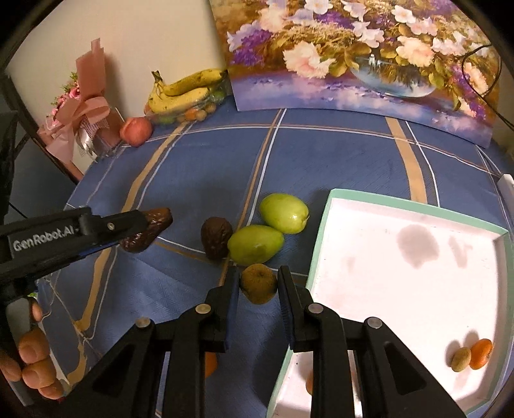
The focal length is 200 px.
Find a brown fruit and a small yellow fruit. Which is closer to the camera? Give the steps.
Brown fruit: at (217, 231), depth ≈ 19.5 cm
Small yellow fruit: at (257, 283), depth ≈ 11.2 cm
Comparison: 11.2 < 19.5
Answer: small yellow fruit
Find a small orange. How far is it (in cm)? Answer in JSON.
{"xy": [211, 360], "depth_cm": 13.7}
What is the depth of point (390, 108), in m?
0.25
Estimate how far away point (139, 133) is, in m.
0.38
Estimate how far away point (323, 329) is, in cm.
6.2
